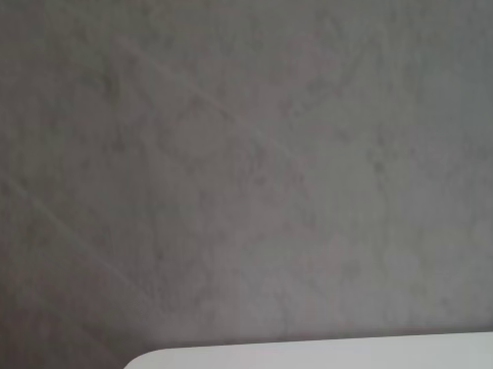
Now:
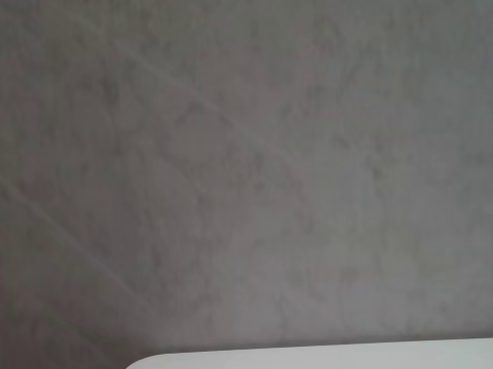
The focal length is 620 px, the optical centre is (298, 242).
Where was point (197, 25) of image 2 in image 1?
[198, 21]
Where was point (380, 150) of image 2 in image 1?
[381, 145]
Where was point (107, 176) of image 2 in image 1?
[109, 172]
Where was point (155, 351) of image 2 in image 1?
[158, 346]
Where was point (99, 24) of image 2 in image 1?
[100, 20]
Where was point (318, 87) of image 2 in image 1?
[320, 82]
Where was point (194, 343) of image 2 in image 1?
[196, 338]
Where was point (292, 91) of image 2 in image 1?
[293, 86]
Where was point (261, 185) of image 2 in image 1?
[263, 180]
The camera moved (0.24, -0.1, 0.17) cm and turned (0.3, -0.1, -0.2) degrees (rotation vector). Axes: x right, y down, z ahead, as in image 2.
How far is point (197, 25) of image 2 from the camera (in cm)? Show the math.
In image 1: (198, 21)
Lens distortion: small
Corrected for the turn = (198, 21) rotated by (-0.3, 0.1, 0.2) degrees = (200, 24)
Shift in x = 200 − 197 = 3 px, too small to triangulate
Depth ≈ 47.8 cm
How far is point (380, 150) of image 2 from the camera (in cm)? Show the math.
In image 1: (381, 145)
Lens distortion: small
Corrected for the turn = (381, 145) rotated by (-0.3, 0.1, 0.2) degrees = (382, 149)
Shift in x = 382 − 380 = 2 px, too small to triangulate
Depth ≈ 50.0 cm
